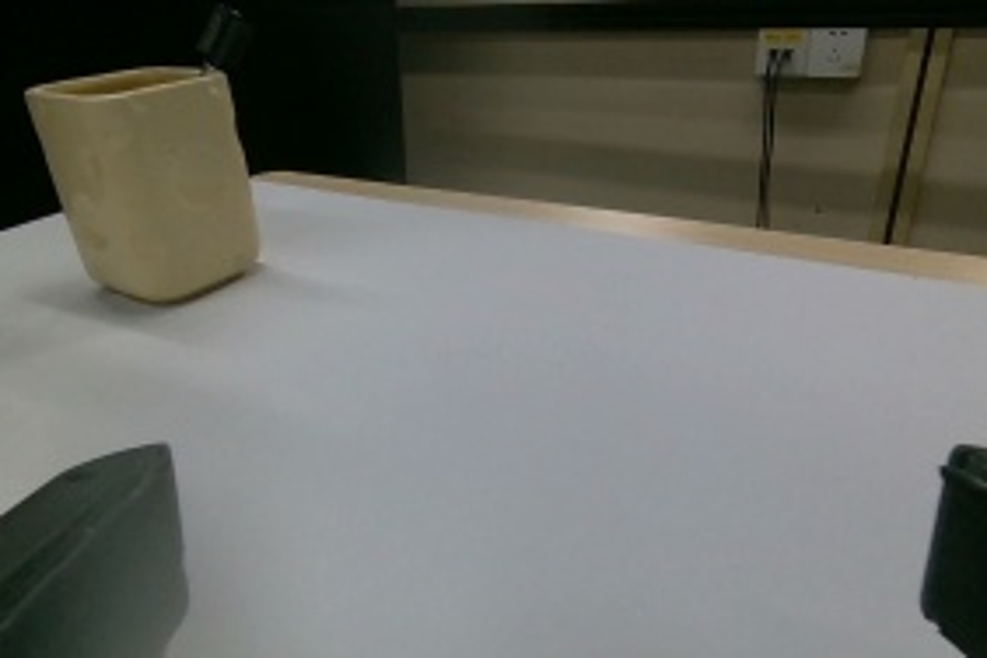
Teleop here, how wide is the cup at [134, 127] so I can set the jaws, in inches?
3.7 inches.
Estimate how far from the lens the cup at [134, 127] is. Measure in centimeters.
36.4 centimeters.
